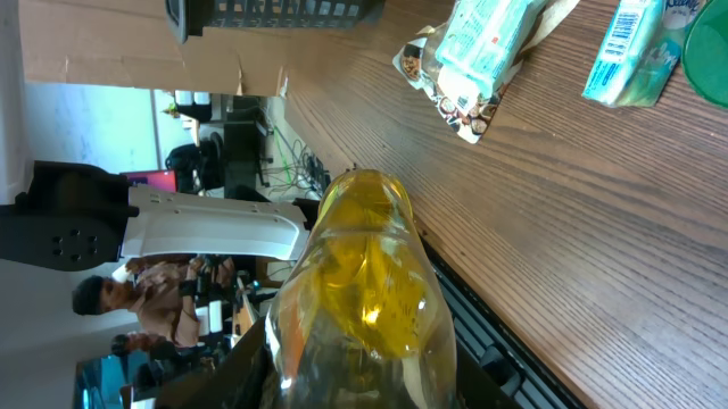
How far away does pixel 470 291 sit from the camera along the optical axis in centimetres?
43.9

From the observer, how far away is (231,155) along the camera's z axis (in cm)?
351.0

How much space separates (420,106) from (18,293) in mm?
4171

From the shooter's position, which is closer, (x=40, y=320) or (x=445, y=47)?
(x=445, y=47)

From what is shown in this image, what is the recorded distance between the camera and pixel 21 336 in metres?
3.23

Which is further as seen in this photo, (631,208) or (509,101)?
(509,101)

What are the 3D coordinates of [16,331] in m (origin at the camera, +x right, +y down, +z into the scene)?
(-3.025, 1.133, 3.216)

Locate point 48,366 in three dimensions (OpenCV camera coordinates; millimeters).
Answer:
(-2854, 1501, 3339)

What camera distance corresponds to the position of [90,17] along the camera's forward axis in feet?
2.35

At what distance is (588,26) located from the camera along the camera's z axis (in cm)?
30.1

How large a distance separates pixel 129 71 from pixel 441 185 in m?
0.73

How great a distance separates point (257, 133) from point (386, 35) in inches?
127.65

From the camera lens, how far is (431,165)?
486mm

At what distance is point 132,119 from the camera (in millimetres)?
3318

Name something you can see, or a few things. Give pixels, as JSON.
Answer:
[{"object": "bottle", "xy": [364, 283]}]

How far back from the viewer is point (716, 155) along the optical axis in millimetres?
240

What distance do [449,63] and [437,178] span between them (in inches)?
6.20
